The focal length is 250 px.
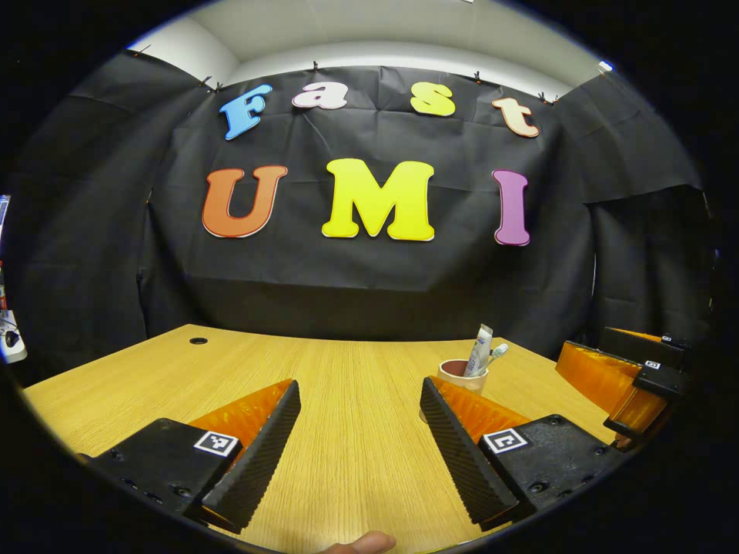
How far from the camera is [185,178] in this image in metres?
0.478

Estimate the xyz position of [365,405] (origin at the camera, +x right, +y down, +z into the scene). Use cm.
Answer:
(-0.4, 18.3, 27.0)

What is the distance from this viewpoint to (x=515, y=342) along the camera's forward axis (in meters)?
0.547

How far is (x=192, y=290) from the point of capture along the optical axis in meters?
0.509

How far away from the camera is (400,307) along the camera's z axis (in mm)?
556

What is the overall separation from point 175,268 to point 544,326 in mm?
989

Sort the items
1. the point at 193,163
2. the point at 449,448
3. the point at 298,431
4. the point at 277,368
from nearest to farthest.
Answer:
1. the point at 449,448
2. the point at 298,431
3. the point at 277,368
4. the point at 193,163

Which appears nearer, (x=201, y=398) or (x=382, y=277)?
(x=201, y=398)

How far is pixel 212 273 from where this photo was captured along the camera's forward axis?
50.9 cm

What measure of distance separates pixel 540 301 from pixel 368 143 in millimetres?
631

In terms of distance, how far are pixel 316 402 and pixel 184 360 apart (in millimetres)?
249

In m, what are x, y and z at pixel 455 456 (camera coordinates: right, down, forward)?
(0.035, 0.080, 0.067)

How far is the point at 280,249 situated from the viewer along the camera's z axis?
0.530 m

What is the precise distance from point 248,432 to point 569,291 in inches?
28.79

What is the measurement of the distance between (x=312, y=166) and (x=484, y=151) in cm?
47.2

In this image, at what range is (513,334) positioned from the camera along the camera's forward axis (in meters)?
0.547

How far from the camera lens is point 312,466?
148mm

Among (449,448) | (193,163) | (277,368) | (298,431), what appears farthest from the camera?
(193,163)

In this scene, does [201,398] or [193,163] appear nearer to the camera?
[201,398]

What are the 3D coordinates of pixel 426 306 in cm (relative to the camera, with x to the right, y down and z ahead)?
(13.5, 7.8, 56.1)

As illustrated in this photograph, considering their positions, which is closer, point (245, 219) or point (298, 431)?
point (298, 431)

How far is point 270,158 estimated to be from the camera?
0.527 metres

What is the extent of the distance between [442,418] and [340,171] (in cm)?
57.6
